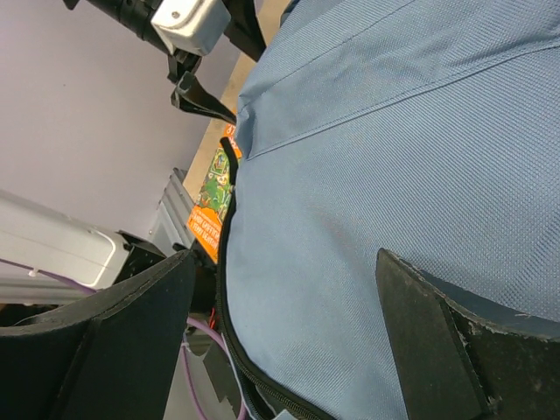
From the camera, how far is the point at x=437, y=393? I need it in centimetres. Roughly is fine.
9 cm
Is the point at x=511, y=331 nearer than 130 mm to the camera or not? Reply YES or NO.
YES
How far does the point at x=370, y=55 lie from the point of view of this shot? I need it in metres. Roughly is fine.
0.19 m
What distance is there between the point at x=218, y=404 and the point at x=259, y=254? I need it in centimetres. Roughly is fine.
28 cm
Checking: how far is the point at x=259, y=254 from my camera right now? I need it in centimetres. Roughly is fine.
26 cm
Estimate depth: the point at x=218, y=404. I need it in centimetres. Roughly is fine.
43 cm
